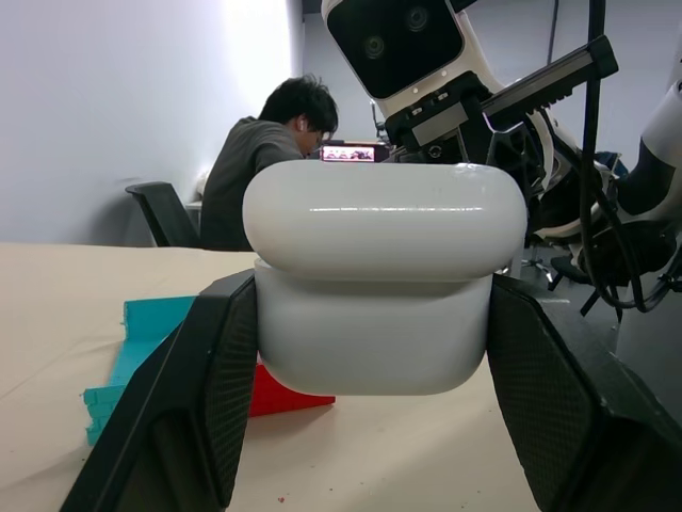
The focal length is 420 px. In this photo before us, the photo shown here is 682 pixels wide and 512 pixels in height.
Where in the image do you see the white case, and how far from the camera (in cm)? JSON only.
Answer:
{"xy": [377, 292], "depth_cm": 8.6}

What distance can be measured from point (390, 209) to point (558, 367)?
1.51 inches

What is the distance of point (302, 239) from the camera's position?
0.256ft

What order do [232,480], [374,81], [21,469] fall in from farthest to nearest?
[21,469], [374,81], [232,480]

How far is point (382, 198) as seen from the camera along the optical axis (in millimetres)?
79

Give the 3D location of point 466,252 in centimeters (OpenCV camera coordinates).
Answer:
(2.4, -0.1, 7.8)

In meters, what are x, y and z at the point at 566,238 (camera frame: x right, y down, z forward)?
(0.154, -0.013, 0.283)

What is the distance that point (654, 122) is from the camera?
0.964ft

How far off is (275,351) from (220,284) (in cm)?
1.9

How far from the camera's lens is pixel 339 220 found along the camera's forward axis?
78mm

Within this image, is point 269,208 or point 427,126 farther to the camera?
point 427,126

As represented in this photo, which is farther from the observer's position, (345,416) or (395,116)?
(345,416)

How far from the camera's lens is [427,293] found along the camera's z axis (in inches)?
3.36

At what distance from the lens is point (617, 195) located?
301 millimetres

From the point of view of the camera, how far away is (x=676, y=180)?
283 mm

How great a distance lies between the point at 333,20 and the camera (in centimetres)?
15.8

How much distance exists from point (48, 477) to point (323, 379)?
9.58 inches

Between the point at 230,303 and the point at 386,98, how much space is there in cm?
11.9
